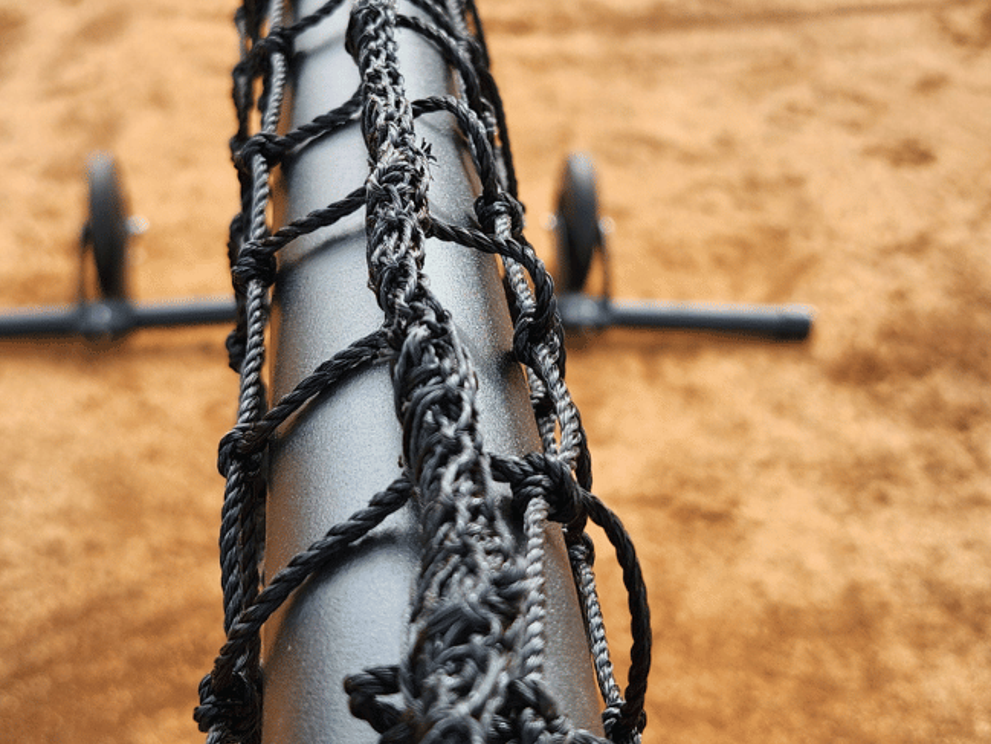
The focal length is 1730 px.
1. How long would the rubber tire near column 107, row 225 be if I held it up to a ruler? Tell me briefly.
Somewhere around 0.16 meters.
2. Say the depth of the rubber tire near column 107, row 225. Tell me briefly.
The depth is 1.86 meters.
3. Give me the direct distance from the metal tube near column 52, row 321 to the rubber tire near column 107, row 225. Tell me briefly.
They're about 0.13 meters apart.
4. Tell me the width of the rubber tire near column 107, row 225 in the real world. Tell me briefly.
About 0.04 meters across.
